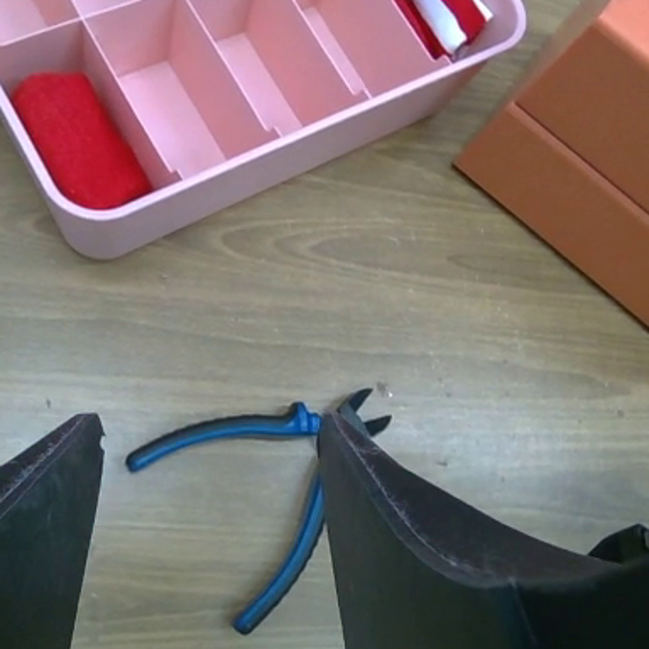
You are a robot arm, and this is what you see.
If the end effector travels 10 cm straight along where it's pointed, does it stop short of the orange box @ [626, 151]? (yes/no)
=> yes
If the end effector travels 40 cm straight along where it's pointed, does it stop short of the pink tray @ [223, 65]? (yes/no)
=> no
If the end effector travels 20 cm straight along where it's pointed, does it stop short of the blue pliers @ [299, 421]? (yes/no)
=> no
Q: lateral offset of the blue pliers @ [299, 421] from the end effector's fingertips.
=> right by 4.3 cm
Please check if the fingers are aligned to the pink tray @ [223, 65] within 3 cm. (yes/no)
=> no
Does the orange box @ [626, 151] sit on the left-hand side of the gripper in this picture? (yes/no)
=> no
